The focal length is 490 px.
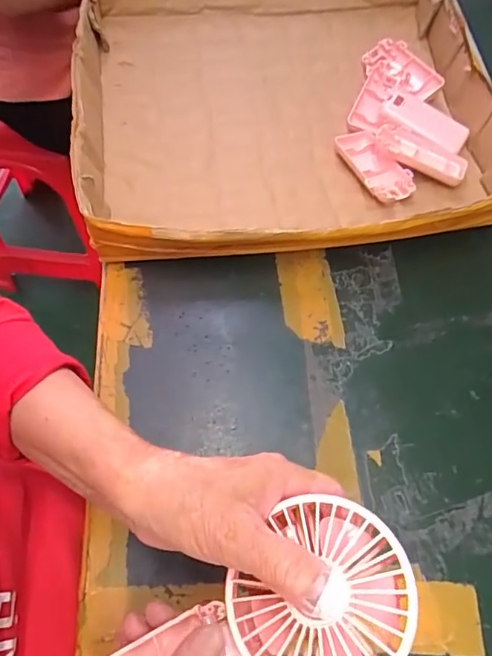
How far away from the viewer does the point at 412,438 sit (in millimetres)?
389

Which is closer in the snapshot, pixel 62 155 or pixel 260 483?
pixel 260 483

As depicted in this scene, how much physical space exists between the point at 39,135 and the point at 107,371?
611 millimetres

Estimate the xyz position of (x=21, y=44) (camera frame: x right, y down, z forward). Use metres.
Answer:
(-0.308, -0.388, 0.704)

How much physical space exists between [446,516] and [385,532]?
0.160 metres

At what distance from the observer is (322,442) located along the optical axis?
385 mm

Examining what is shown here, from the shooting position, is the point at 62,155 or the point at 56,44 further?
the point at 62,155

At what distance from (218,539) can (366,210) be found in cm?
36.4

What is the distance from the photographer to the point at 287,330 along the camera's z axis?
1.420 feet

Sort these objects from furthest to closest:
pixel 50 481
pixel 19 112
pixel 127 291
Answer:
pixel 19 112 → pixel 127 291 → pixel 50 481

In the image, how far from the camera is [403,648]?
0.207 meters

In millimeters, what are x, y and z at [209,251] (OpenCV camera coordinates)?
(-32, -68, 443)

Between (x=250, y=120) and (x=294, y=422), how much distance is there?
33.8cm

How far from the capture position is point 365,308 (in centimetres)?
44.5

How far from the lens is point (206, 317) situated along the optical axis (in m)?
0.434

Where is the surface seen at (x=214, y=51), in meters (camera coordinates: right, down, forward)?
(-0.036, -0.319, 0.588)

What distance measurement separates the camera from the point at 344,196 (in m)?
0.499

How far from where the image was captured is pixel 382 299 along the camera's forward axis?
450mm

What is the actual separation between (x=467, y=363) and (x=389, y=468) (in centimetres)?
12.0

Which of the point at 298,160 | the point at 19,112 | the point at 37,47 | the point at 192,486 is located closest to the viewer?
the point at 192,486

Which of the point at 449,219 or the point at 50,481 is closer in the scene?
the point at 50,481

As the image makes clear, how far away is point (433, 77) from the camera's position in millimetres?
552

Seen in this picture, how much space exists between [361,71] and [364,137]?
89 mm
